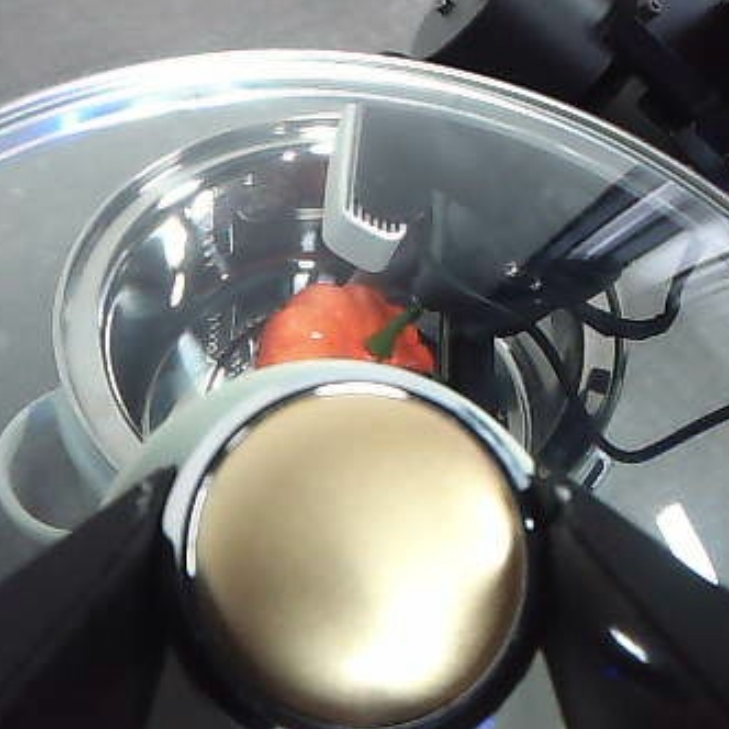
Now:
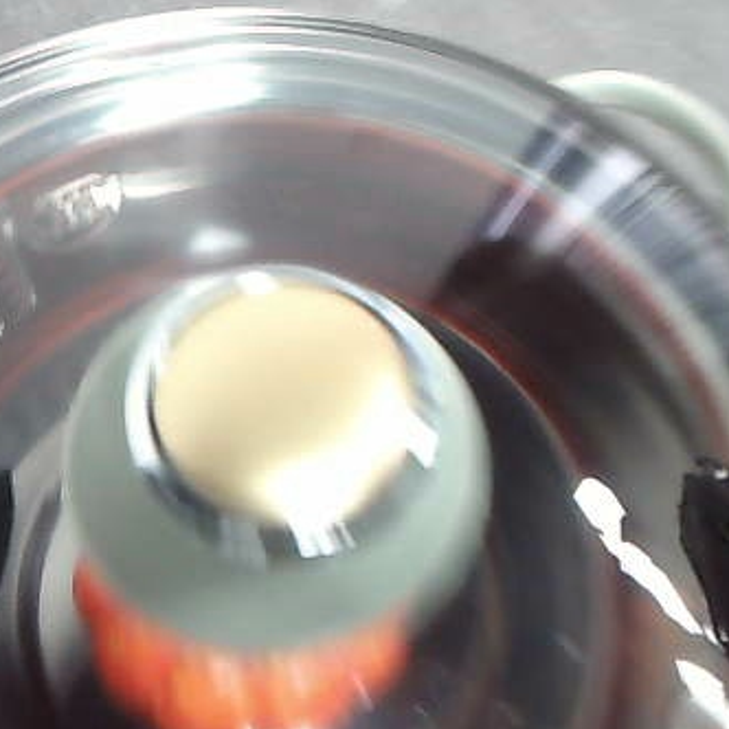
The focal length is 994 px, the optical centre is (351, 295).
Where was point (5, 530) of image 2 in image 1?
on the gripper
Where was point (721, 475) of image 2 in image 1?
on the gripper
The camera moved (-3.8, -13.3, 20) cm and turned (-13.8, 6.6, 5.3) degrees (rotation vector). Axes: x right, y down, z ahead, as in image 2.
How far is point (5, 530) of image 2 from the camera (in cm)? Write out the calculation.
In image 1: it moves with the camera, so can't triangulate
Depth by eye ≈ 12.7 cm
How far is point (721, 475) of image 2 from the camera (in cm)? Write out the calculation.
In image 1: it moves with the camera, so can't triangulate
Depth by eye ≈ 12.7 cm
